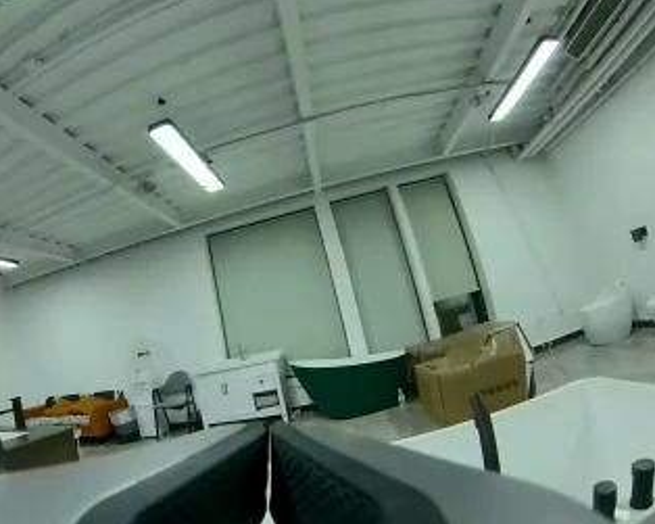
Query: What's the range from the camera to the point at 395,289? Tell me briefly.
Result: Somewhere near 4.13 metres.
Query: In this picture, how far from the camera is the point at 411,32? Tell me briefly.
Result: Depth: 2.20 metres.
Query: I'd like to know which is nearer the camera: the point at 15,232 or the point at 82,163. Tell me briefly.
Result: The closer one is the point at 82,163.
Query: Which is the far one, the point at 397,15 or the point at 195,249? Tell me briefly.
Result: The point at 195,249 lies farther out.
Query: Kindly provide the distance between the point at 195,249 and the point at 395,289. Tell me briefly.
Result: I get 2.78 metres.
